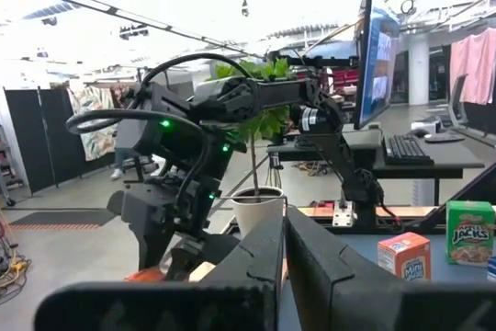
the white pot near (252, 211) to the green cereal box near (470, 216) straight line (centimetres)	43.1
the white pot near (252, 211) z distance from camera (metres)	0.676
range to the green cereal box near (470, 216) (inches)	21.9
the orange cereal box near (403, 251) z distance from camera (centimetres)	45.2
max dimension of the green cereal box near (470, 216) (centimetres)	12.5
